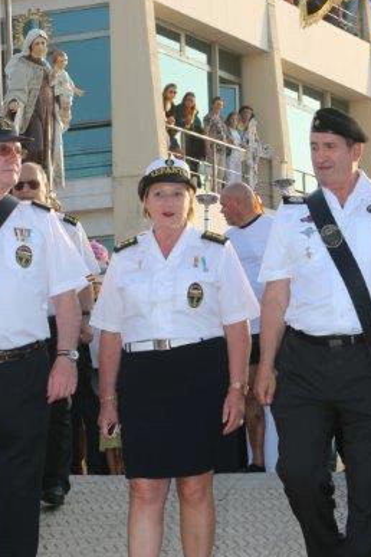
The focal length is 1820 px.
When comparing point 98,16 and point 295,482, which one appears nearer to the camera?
point 295,482

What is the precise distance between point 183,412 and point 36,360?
609mm

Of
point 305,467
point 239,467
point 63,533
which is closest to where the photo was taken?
point 305,467

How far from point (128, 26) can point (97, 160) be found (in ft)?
6.25

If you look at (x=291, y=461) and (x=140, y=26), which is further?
(x=140, y=26)

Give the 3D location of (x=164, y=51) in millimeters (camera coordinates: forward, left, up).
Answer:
(26285, 303, 3300)

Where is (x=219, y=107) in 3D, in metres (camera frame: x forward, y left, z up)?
(25.53, -0.48, 2.41)

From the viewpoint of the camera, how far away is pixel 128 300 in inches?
285

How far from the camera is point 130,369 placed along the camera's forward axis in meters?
7.23

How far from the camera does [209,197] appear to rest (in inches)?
477

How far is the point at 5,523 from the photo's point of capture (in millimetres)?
7050

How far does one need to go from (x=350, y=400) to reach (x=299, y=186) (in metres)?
22.9

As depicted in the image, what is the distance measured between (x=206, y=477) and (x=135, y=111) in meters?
18.0

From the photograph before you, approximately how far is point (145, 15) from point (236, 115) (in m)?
2.20

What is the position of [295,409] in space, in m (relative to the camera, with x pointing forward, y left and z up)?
(6.98, -0.42, -0.50)

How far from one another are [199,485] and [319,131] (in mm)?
1468

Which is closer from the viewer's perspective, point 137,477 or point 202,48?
point 137,477

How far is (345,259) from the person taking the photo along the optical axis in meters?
6.97

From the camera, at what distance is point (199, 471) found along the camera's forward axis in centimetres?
712

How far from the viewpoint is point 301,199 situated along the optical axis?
727cm

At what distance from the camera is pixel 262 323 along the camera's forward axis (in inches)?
281

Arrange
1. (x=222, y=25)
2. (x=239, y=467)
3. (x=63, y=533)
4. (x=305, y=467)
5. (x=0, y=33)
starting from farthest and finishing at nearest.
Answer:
(x=222, y=25), (x=0, y=33), (x=239, y=467), (x=63, y=533), (x=305, y=467)

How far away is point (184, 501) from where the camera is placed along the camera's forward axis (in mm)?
7170
